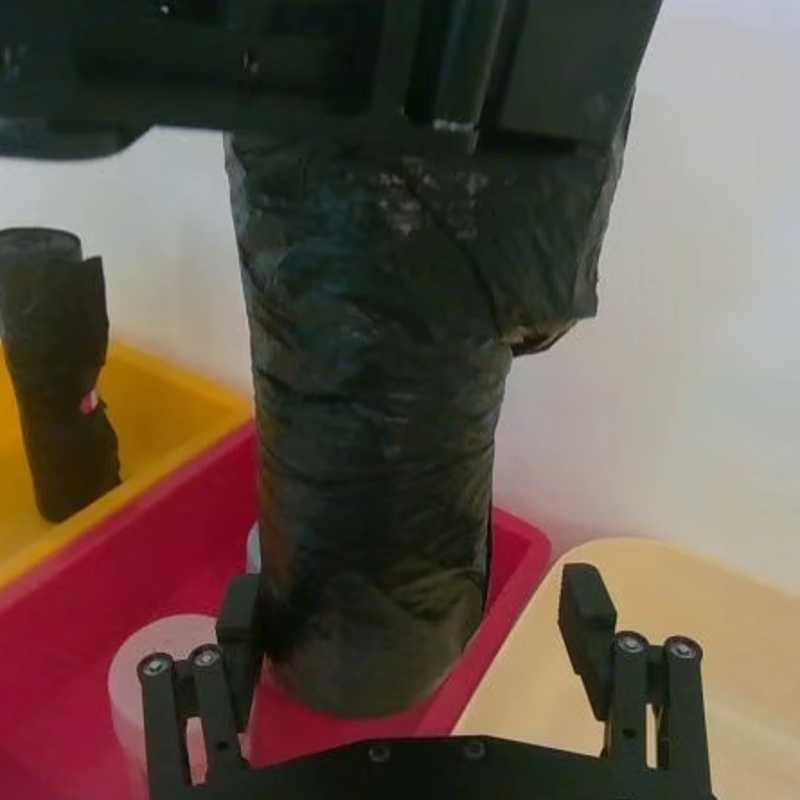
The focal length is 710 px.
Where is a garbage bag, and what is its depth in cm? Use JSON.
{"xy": [49, 301], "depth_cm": 32.9}
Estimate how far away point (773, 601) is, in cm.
32.1
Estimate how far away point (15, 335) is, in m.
0.34
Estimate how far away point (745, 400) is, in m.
0.30
